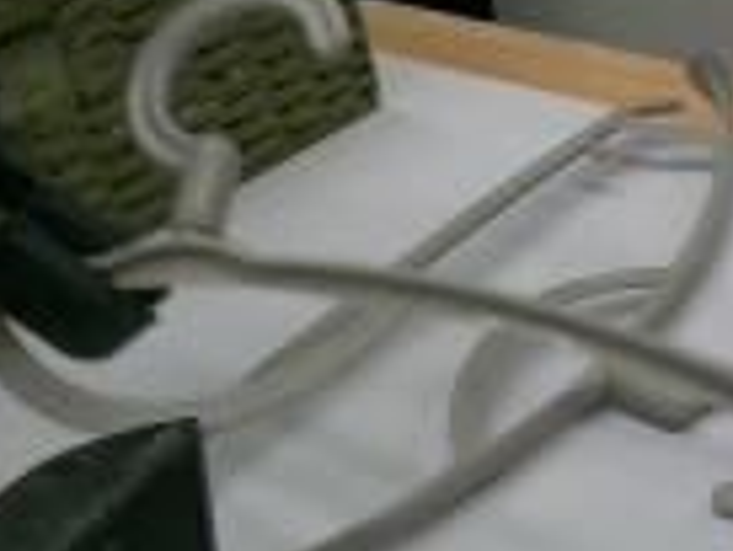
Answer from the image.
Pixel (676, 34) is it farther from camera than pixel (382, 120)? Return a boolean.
True
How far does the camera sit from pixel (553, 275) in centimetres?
45.1 cm
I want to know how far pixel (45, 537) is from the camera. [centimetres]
7.9 cm
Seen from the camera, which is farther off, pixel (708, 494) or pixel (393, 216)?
Pixel (393, 216)
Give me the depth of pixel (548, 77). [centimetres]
63.1 cm
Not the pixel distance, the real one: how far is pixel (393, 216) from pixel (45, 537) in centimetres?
44.2 cm
